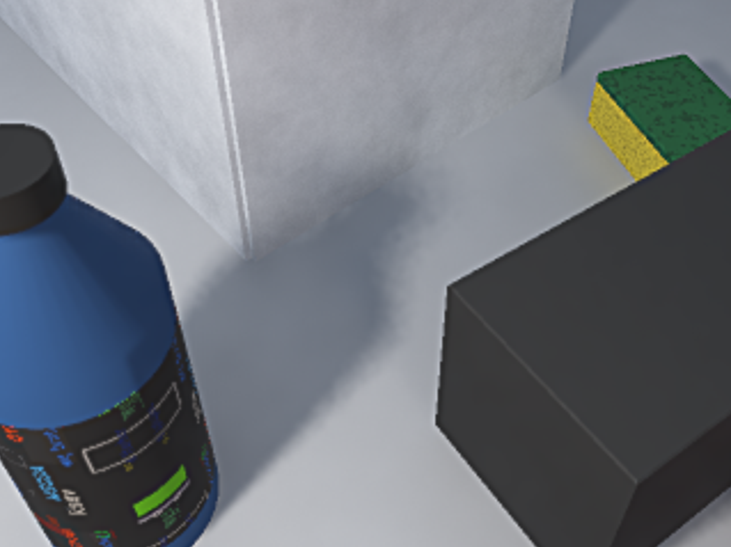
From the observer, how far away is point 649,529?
31.5 centimetres

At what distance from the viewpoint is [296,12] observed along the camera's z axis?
35.8 cm

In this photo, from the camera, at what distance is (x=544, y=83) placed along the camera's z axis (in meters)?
0.532

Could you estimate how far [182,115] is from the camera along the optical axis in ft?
1.347

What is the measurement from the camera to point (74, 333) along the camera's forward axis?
0.796 ft

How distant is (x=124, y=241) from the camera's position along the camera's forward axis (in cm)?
25.9

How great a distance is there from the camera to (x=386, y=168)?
472mm

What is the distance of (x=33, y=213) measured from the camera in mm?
224
